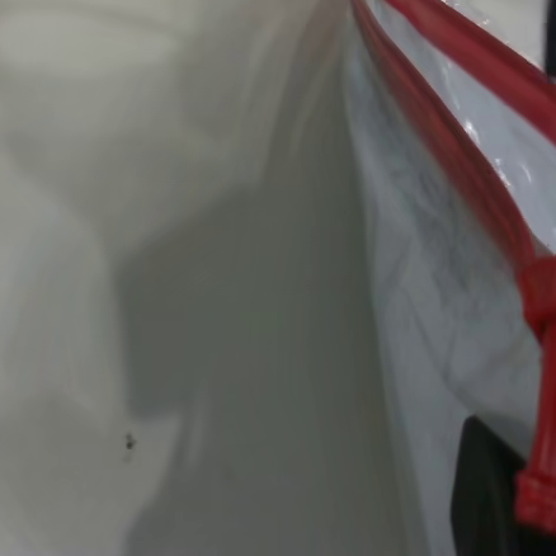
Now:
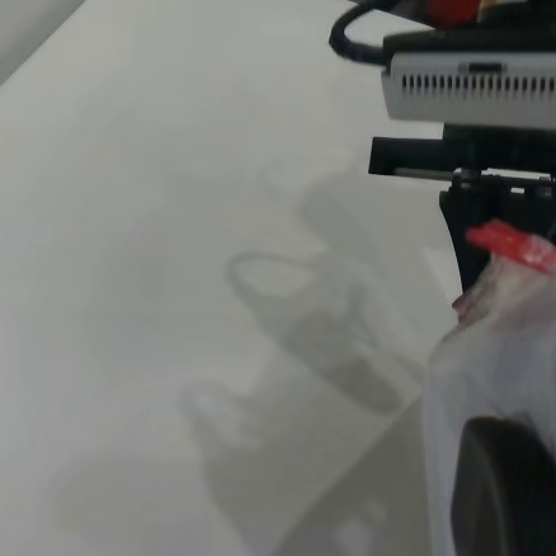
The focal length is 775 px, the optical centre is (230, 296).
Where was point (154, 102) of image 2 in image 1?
out of view
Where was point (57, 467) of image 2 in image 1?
out of view
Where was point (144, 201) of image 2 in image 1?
out of view
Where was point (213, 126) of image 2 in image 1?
out of view
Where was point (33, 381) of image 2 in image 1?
out of view
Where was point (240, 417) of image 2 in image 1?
[27, 75]
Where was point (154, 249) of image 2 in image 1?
out of view
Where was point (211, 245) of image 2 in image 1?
out of view
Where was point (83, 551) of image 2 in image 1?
out of view
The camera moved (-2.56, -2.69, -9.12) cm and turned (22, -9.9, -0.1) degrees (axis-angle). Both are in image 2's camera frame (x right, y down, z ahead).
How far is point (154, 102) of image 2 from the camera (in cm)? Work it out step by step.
Same point in image 1: out of view, so can't triangulate
Estimated depth ≈ 56.6 cm
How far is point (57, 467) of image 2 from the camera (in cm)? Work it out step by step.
Same point in image 1: out of view, so can't triangulate
Estimated depth ≈ 33.5 cm
